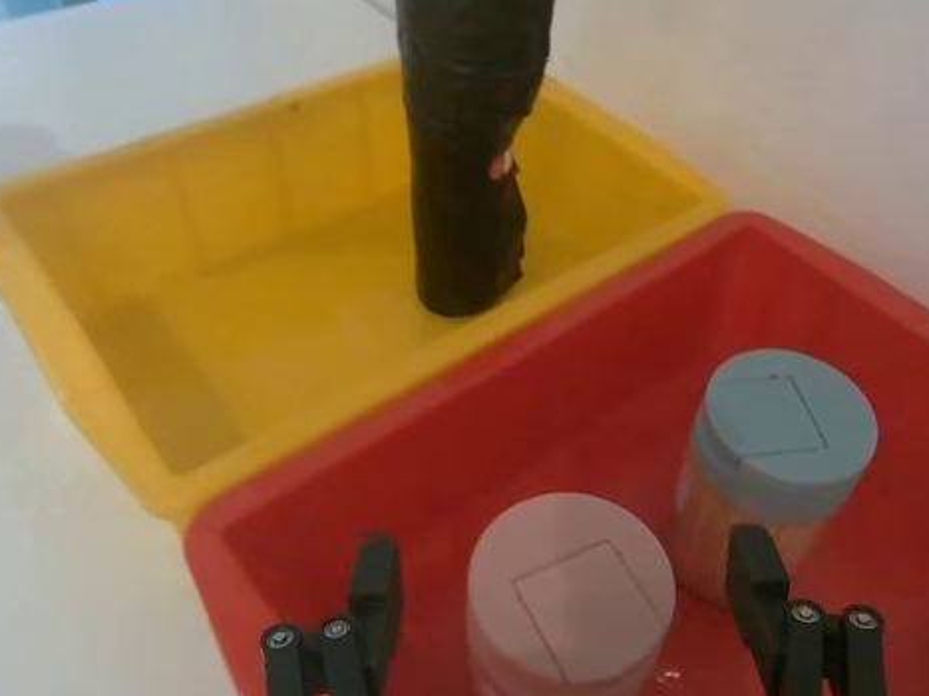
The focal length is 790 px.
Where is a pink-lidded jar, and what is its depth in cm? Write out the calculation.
Pixel: (569, 603)
Edge pixels: (466, 604), (675, 604)
Span in pixels = 675 - 466 = 209 px
Physical span ~ 5.0 cm
Depth = focal length * physical span / span in pixels = 790 * 5.0 / 209 = 18.9 cm
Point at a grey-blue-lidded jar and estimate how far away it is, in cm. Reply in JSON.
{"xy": [778, 430], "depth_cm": 22.2}
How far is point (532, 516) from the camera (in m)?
0.200
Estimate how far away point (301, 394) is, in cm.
32.8
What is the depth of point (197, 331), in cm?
34.9
